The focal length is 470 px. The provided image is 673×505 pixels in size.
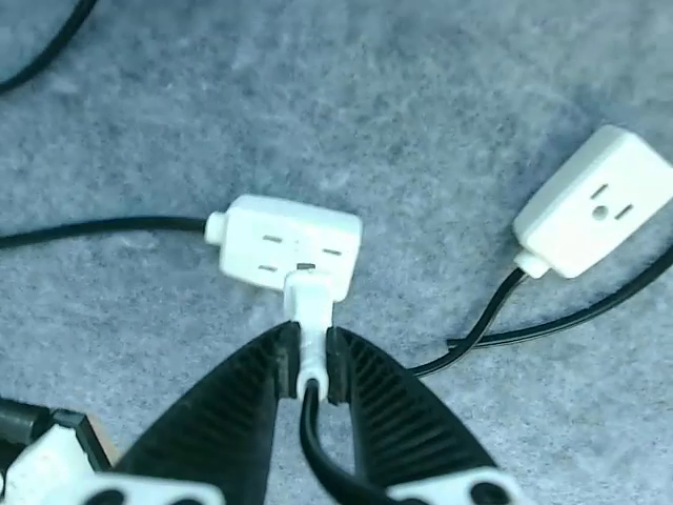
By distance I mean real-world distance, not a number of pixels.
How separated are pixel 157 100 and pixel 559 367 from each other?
19.8cm

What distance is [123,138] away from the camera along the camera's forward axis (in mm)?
178

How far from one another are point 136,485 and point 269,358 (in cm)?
4.4

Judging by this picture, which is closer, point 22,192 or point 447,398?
point 22,192

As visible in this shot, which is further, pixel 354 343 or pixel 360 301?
pixel 360 301

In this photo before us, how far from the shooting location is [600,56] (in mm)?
161

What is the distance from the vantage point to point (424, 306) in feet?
0.66

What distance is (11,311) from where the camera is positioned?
210mm

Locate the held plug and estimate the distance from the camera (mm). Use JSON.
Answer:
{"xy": [310, 300], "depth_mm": 141}

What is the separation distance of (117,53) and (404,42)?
0.10 metres

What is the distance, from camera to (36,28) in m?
0.16

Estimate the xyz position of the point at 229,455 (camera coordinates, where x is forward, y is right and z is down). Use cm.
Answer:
(8.5, -2.1, 3.6)

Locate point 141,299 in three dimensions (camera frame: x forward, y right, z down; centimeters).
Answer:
(20.5, -9.0, 2.0)

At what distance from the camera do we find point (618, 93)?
0.17 metres

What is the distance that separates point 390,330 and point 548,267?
0.228 feet

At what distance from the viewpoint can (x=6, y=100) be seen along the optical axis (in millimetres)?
174

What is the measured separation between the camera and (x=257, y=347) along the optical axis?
116mm

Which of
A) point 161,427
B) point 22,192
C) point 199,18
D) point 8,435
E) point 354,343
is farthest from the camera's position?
point 8,435
